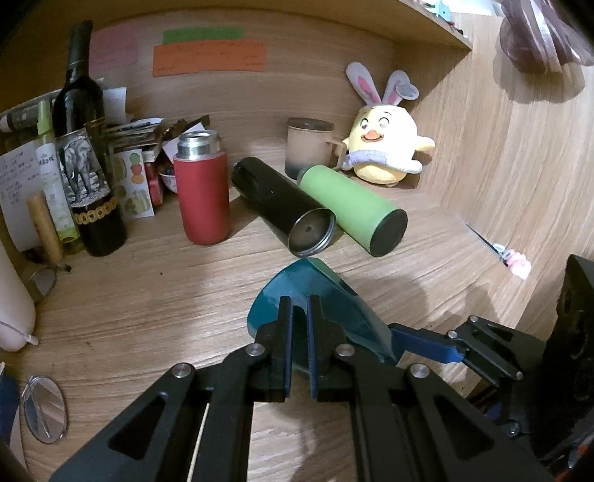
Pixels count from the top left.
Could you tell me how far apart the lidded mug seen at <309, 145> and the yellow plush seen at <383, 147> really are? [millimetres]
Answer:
approx. 142 mm
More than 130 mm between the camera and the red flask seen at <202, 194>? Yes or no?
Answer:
yes
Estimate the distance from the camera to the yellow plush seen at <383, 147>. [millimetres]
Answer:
approx. 410 mm
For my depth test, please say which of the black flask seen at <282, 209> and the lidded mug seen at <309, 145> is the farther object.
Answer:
the lidded mug
